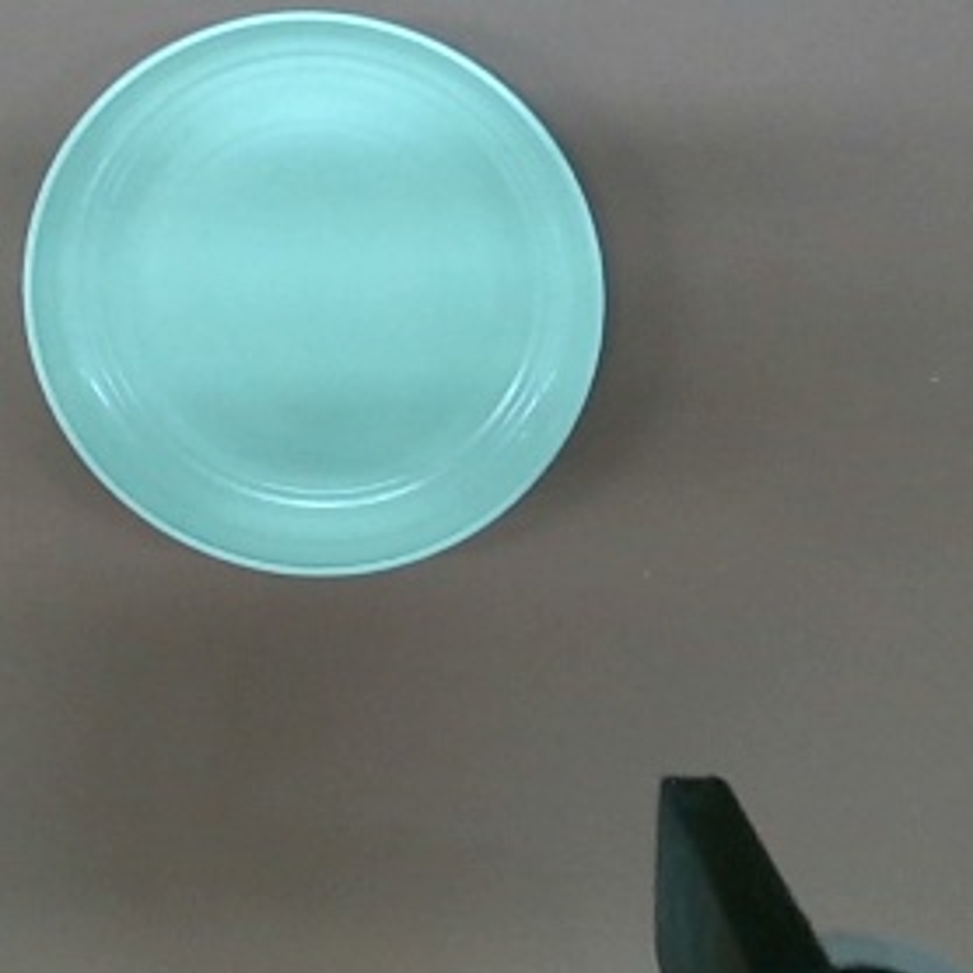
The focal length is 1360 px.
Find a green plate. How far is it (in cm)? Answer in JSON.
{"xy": [316, 253], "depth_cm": 47.7}
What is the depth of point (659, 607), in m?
0.506
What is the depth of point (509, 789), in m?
0.529
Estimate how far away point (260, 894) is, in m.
0.549
